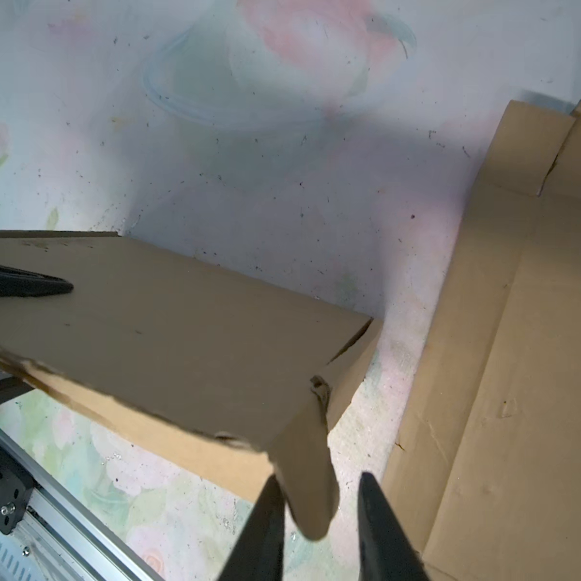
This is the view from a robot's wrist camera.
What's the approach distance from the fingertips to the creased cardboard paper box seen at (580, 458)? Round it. 10 centimetres.
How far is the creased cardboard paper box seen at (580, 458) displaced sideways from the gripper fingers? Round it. Right by 19 centimetres.
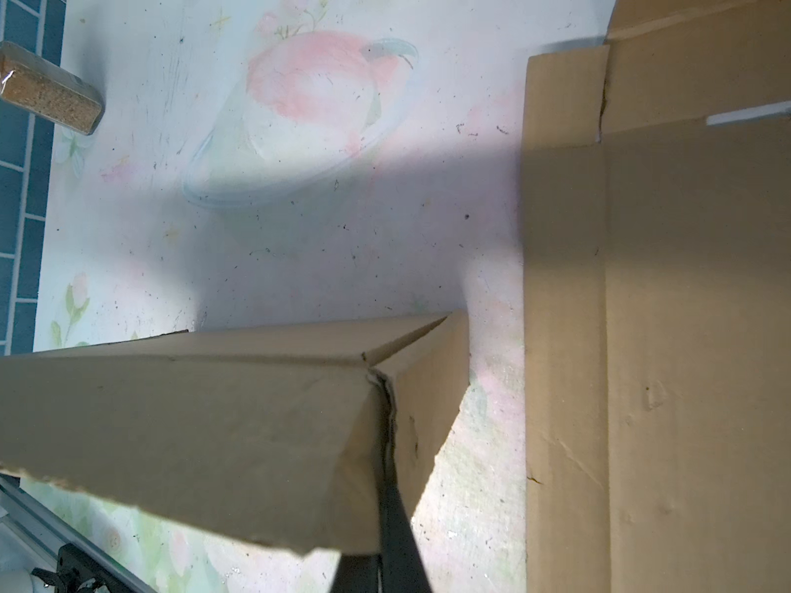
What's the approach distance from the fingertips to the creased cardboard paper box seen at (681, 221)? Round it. 13 centimetres.
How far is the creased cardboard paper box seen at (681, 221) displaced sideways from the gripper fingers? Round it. Right by 18 centimetres.
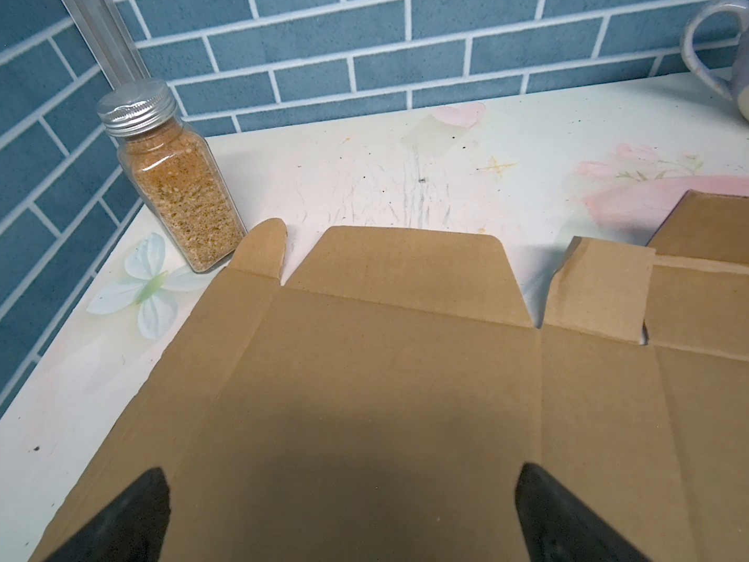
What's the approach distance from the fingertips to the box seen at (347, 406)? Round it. 8 centimetres.
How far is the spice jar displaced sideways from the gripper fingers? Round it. Left by 10 centimetres.
